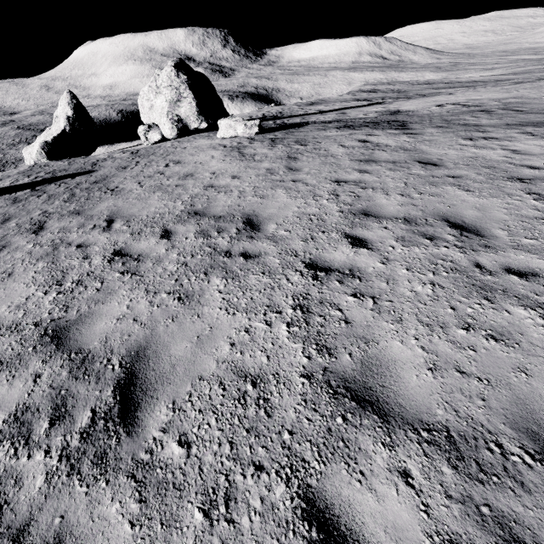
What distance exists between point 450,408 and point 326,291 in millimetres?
1963

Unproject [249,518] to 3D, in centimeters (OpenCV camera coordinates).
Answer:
(-17, 187, 206)

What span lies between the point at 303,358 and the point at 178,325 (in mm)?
1797

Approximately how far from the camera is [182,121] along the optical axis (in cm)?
2302

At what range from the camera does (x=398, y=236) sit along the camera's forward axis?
16.3 feet

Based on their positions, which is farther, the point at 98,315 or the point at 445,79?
the point at 445,79

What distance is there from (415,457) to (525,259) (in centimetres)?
361

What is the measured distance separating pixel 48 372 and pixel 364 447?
12.2 feet

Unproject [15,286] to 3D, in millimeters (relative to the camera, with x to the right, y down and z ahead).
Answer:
(-4799, 279, 5094)

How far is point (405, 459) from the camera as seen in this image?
225 centimetres

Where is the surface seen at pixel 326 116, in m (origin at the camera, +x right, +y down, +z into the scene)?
(4.48, -12.66, 22.20)

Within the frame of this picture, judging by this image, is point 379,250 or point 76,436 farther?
point 379,250

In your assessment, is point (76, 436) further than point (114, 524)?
Yes

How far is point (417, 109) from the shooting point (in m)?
17.1

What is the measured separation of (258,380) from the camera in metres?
2.98

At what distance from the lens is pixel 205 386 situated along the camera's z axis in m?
2.99

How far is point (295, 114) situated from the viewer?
37.0 m

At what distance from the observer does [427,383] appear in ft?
8.96

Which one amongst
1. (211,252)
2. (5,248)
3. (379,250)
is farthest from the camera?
(5,248)

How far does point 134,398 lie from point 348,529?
2338 mm

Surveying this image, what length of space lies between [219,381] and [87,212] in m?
7.81

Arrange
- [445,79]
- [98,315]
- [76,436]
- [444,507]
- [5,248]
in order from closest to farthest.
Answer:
[444,507]
[76,436]
[98,315]
[5,248]
[445,79]

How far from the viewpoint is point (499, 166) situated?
7.23m
